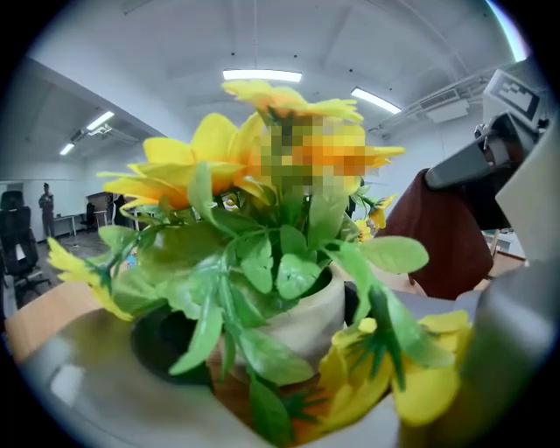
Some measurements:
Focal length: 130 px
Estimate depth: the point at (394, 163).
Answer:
Maybe 119.2 in.
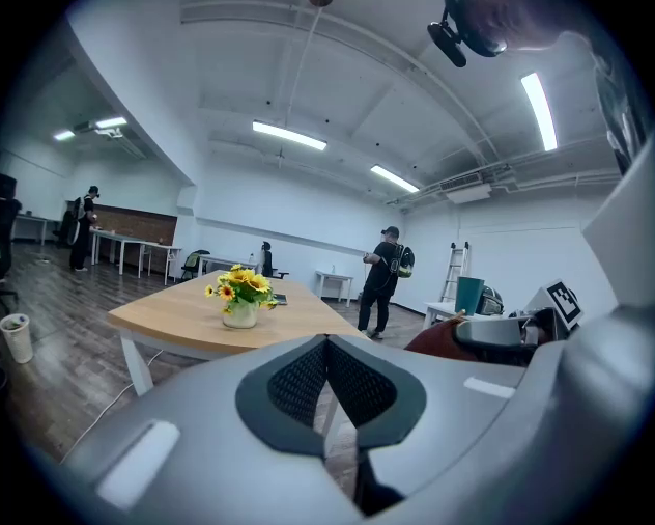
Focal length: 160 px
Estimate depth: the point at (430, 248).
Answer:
Maybe 143.8 in.
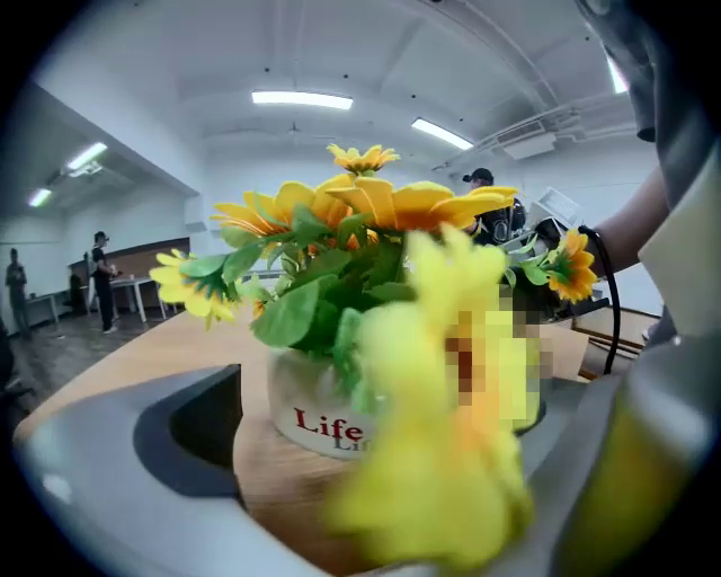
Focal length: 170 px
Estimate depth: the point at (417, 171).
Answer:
Maybe 133.8 in.
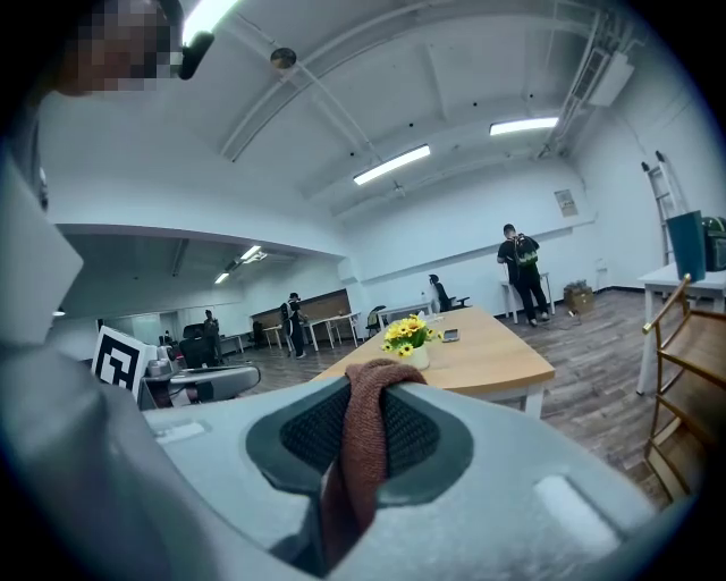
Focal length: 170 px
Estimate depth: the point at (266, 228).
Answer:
Maybe 86.3 in.
